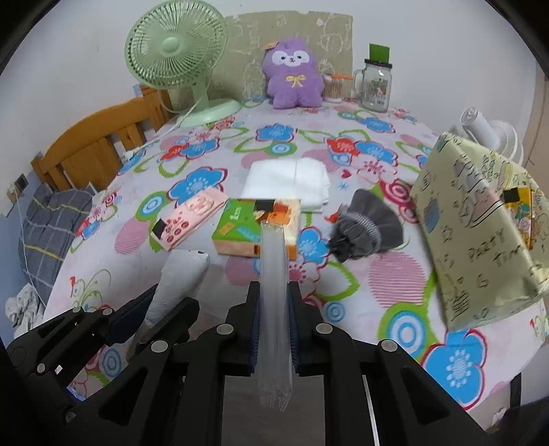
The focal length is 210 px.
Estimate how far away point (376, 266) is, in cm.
16.7
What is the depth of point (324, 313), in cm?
14.7
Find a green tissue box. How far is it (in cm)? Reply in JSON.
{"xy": [254, 226], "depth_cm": 17.2}
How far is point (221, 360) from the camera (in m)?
0.064
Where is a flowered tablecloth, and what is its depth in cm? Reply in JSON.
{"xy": [394, 281], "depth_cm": 15.6}
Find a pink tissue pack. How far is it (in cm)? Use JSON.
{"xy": [188, 219], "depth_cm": 21.0}
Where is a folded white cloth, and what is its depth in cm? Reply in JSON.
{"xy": [288, 178], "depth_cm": 21.5}
